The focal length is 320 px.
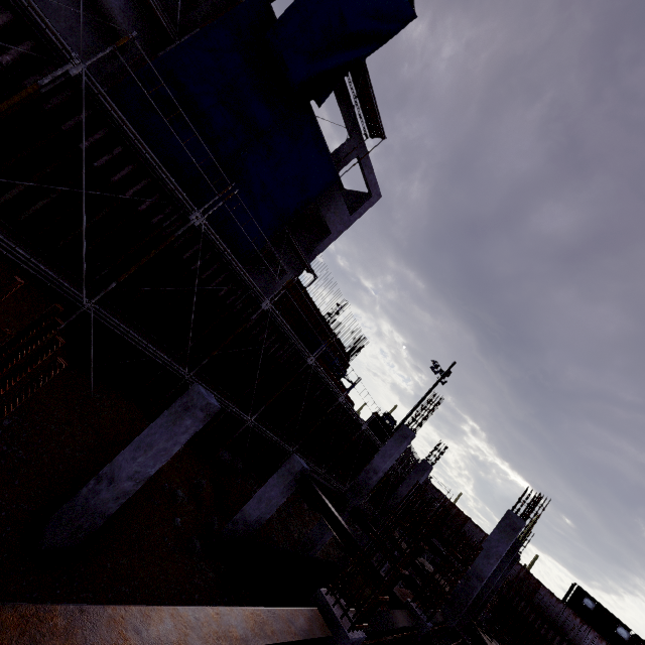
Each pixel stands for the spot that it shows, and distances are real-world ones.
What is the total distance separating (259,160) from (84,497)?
13845mm

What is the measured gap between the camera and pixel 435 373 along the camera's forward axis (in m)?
31.9

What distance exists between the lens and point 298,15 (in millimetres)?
13070

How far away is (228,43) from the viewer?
12.4 meters

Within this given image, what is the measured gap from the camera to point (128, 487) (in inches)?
275

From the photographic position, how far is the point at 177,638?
214 centimetres

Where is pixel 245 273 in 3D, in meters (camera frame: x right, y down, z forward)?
(-2.71, -1.72, 11.35)

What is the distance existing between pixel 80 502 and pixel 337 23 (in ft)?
63.7

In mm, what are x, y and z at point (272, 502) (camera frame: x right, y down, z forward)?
(-1611, 5809, 10414)

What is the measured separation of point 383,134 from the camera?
18.5 meters

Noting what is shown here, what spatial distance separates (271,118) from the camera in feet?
47.3

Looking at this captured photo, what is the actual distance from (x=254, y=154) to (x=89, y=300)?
961 centimetres

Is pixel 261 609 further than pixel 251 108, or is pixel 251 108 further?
pixel 251 108

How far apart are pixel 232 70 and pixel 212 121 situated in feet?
6.87

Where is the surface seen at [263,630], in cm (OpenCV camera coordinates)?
(-53, 276, 289)

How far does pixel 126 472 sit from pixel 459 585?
37.3 ft

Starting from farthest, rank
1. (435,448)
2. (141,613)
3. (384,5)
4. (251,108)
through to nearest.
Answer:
(435,448) > (384,5) > (251,108) > (141,613)

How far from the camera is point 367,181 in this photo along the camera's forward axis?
21266 mm

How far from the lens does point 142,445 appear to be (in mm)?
7055

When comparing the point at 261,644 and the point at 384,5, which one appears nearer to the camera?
the point at 261,644

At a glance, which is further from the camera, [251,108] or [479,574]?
[251,108]

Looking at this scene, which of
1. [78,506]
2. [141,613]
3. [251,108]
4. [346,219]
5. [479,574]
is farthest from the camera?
[346,219]

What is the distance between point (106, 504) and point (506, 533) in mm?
12466
